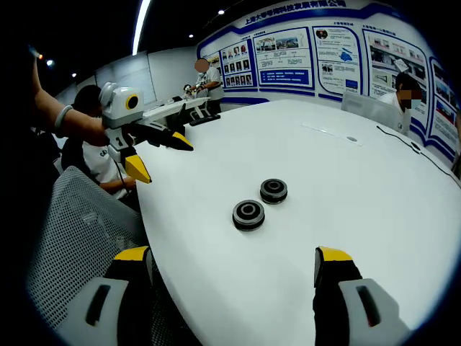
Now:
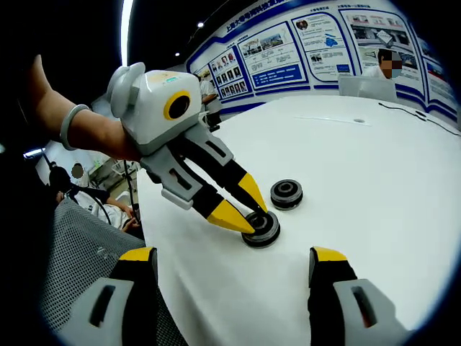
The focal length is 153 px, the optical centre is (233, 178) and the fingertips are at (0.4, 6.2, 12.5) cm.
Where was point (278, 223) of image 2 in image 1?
[263, 212]
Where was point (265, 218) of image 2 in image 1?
[254, 206]
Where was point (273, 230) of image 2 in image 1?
[259, 217]
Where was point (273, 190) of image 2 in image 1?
[263, 185]
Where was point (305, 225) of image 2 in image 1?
[285, 218]
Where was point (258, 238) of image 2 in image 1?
[245, 222]
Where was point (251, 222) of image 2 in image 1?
[241, 208]
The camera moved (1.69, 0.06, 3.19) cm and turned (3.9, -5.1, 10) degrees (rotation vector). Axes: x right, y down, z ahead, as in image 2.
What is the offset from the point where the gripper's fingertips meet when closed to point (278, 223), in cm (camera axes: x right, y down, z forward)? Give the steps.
Same point in image 1: (263, 212)
Lens distortion: small
Corrected for the turn = (263, 212) rotated by (-3.9, 5.1, -10) degrees = (285, 217)
Parallax in x = 285 - 278 = 7 px, too small to triangulate
Depth ≈ 14.9 cm
Right of the camera ≈ 4.7 cm
Down from the camera ≈ 4.6 cm
Offset = (right, down, depth) - fingertips = (4.7, 4.6, 14.9) - (0.4, 6.2, 12.5) = (4.3, -1.6, 2.4) cm
Between the fingers? no
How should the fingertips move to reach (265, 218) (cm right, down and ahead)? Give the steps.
Same point in image 1: (254, 206)
Lens distortion: small
Corrected for the turn = (254, 206) rotated by (-3.9, 5.1, -10) degrees = (274, 212)
Parallax in x = 274 - 265 = 9 px, too small to triangulate
Depth ≈ 15.6 cm
Right of the camera ≈ 3.4 cm
Down from the camera ≈ 4.2 cm
Offset = (right, down, depth) - fingertips = (3.4, 4.2, 15.6) - (0.4, 6.2, 12.5) = (3.0, -2.0, 3.1) cm
Between the fingers? no
